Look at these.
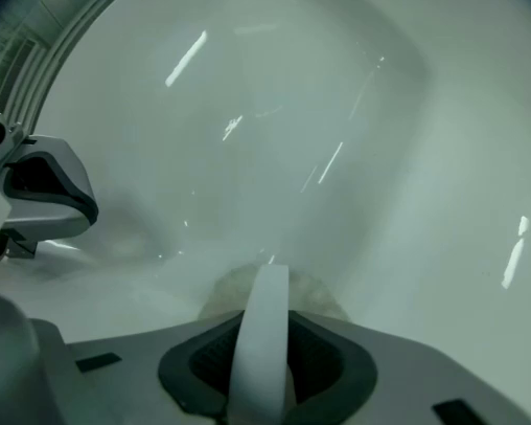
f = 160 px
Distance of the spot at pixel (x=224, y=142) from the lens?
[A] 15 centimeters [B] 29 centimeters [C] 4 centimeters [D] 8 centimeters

A

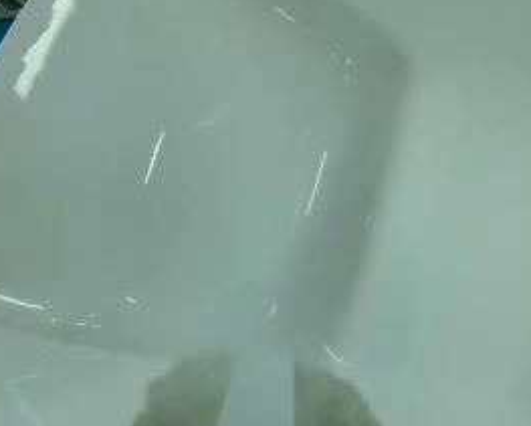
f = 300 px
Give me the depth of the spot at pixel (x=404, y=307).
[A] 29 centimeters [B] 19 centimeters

A

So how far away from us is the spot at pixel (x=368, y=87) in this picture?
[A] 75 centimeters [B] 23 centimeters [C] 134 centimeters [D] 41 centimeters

D

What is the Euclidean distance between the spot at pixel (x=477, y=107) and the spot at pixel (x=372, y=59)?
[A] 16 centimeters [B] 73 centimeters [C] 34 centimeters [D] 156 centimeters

A

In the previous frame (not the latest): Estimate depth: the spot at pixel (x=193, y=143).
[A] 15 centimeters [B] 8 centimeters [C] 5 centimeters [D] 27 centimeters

A

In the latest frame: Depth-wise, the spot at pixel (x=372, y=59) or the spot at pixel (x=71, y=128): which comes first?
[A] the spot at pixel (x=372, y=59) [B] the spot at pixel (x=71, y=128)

B

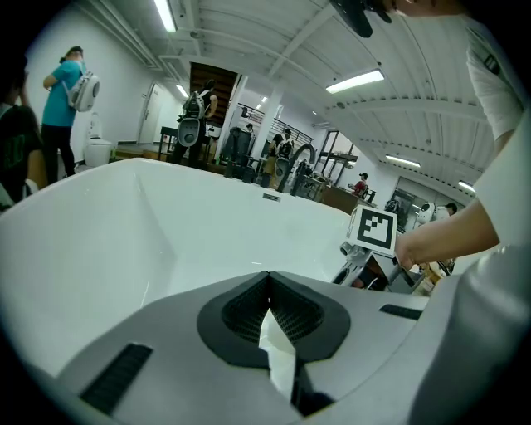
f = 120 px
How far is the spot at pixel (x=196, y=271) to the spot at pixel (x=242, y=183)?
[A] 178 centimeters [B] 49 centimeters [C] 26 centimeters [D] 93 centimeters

B

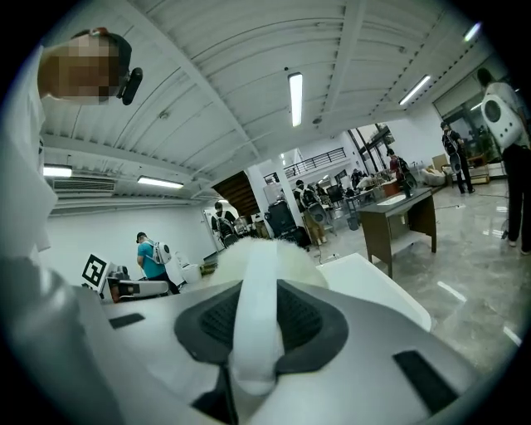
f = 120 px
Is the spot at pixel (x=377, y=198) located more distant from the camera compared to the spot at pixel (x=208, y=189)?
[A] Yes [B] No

B

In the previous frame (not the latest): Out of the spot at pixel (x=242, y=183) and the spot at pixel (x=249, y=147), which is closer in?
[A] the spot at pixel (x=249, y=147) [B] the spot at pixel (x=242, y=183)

B

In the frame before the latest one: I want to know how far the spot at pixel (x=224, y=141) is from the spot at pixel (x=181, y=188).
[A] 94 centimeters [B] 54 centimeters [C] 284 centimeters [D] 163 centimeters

C

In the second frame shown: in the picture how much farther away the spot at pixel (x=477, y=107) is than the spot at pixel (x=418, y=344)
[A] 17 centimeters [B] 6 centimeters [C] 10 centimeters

B

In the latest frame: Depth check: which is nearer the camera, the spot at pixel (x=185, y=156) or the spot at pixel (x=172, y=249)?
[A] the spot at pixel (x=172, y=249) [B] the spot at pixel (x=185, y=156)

B

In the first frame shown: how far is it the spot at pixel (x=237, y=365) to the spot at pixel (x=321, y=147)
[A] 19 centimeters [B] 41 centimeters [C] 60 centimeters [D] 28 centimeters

A

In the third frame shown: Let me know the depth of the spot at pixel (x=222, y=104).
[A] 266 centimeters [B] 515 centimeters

A

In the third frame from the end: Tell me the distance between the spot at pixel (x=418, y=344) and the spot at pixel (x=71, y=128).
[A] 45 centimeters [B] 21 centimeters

A

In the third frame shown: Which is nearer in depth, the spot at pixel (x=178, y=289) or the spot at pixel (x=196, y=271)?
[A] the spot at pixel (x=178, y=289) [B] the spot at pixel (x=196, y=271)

A

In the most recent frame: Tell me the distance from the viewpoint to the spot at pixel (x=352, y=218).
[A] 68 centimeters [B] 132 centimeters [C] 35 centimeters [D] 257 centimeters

D

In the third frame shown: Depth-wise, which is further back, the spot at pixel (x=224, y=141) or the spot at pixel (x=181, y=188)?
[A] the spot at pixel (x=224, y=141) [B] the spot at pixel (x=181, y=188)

A

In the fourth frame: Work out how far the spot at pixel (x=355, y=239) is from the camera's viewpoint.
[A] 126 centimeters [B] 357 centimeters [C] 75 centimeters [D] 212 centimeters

D

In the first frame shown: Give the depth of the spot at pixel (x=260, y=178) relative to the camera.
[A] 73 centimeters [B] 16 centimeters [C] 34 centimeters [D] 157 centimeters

B

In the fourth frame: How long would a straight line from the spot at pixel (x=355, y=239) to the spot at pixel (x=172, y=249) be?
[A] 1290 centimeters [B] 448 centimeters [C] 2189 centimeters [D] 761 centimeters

B

